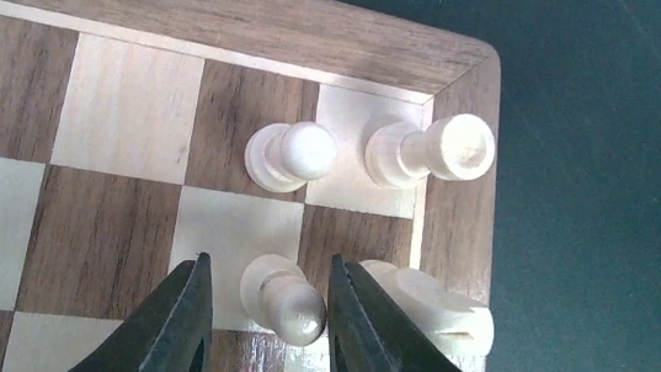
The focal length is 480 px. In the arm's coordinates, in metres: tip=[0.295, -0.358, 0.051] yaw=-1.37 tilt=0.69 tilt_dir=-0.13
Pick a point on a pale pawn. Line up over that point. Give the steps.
Pale pawn: pixel (280, 298)
Going straight down, the gripper lands at: (272, 286)
Error right in the picture ≈ 0.001 m
Error up in the picture ≈ -0.002 m
Picture right, in the arm's axes = (cos(yaw), sin(yaw)) = (cos(-1.37), sin(-1.37)) = (0.199, -0.980)
Picture up, in the arm's axes = (-sin(yaw), cos(yaw)) = (0.980, 0.199)
Move = error right × picture right + error up × picture up = 0.001 × (0.199, -0.980) + (-0.002) × (0.980, 0.199) = (-0.002, -0.001) m
Goal = tip + move = (0.295, -0.358) + (-0.002, -0.001) = (0.293, -0.359) m
Distance to move = √((-0.002)² + (-0.001)²) = 0.002 m
Lined up before moving (within 0.02 m)? 0.002 < 0.02, so yes
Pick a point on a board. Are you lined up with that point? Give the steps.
Board: pixel (101, 79)
Going straight down, the gripper lands at: (272, 286)
Error right in the picture ≈ -0.037 m
Error up in the picture ≈ 0.044 m
Picture right, in the arm's axes = (cos(yaw), sin(yaw)) = (cos(-1.37), sin(-1.37)) = (0.199, -0.980)
Picture up, in the arm's axes = (-sin(yaw), cos(yaw)) = (0.980, 0.199)
Move = error right × picture right + error up × picture up = -0.037 × (0.199, -0.980) + 0.044 × (0.980, 0.199) = (0.036, 0.045) m
Goal = tip + move = (0.295, -0.358) + (0.036, 0.045) = (0.331, -0.313) m
Distance to move = √(0.036² + 0.045²) = 0.058 m
Lined up (within 0.02 m)? 0.058 ≥ 0.02, so no
